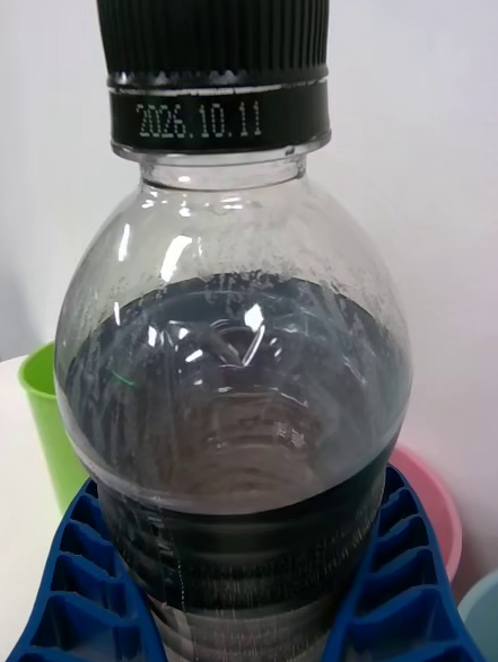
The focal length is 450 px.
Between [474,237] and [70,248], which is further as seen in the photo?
[70,248]

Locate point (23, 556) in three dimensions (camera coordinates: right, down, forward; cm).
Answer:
(-25.5, 25.5, 49.4)

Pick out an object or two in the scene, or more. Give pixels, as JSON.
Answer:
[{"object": "bottle", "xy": [234, 411]}]

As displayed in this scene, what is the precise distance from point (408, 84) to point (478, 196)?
0.244 feet

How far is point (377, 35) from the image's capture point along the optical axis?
24.7 centimetres

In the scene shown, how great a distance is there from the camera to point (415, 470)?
1.001ft

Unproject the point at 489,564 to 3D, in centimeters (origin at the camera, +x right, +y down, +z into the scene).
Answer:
(16.6, 16.1, 30.8)

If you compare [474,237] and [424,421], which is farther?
[424,421]

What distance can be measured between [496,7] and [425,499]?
27.8 centimetres

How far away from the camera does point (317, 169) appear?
0.30 metres

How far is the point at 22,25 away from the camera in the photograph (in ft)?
1.81

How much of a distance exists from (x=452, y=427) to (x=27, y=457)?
0.60m

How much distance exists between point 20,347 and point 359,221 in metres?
1.02

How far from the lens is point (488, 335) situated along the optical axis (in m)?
0.26

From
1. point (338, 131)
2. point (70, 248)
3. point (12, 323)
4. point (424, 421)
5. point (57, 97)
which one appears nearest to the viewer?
point (338, 131)

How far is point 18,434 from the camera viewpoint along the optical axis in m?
0.70

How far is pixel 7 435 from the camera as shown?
0.70 metres

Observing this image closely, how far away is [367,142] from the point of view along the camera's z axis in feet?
0.89
